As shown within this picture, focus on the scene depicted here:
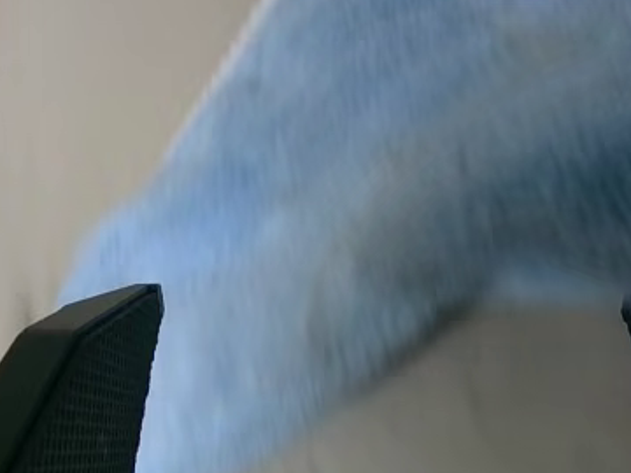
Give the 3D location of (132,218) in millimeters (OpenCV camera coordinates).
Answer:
(-61, -6, 231)

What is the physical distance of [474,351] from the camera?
11.5 centimetres

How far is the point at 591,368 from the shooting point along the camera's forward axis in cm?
9.4

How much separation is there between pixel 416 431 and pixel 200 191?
0.319 feet

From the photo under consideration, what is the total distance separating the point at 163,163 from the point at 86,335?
0.147 m

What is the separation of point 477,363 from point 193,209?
108mm

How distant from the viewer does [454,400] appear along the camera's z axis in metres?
0.120

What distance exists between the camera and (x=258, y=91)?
171 millimetres

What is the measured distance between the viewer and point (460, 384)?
119 millimetres

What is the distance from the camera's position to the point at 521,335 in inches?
4.14

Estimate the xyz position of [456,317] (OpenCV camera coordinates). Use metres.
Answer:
(0.024, 0.014, 0.117)

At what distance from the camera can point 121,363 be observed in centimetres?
8.6

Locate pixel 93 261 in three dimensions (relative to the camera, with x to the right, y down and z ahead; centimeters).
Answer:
(-8.2, 0.9, 25.6)

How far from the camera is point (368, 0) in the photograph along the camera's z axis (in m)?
0.131

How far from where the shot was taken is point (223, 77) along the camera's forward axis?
186 mm
